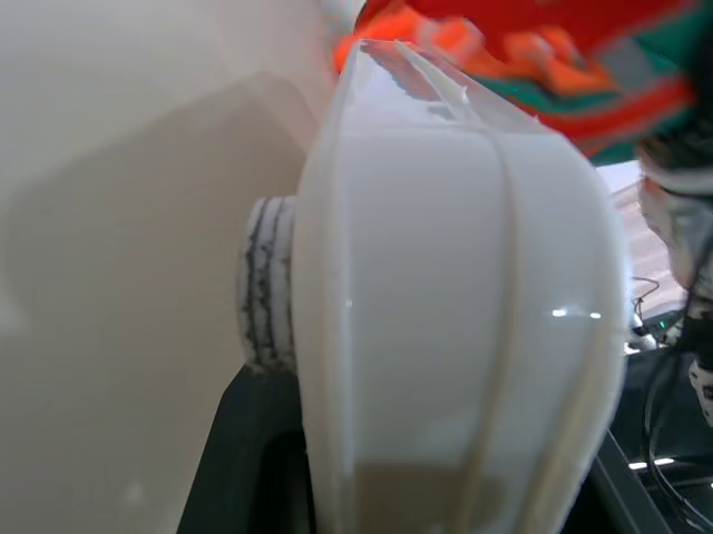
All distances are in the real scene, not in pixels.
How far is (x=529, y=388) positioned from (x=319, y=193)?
1.62 inches

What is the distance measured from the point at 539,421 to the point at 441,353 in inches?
0.76

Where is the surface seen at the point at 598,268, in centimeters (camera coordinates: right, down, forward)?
(3.5, 0.0, 6.3)

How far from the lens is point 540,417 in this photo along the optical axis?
0.064 metres

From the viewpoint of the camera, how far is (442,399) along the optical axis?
0.202 ft

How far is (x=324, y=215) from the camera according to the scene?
59mm

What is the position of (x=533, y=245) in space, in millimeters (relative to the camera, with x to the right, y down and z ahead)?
(25, -3, 62)

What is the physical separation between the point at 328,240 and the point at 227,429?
3.4 cm

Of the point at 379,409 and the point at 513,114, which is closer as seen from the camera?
the point at 379,409

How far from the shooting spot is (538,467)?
68 millimetres

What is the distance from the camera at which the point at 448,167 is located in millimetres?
63

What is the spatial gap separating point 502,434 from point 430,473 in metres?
0.012

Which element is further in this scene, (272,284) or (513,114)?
(513,114)

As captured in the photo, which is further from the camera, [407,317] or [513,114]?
[513,114]

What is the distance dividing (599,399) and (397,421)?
0.030 meters

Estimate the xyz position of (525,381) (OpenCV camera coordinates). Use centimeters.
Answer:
(2.4, 1.6, 6.3)

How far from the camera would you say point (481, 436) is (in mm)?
64

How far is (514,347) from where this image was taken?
0.061 metres

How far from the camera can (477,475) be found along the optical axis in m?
0.067

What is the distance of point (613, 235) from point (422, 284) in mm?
31

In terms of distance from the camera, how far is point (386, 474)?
6.5cm
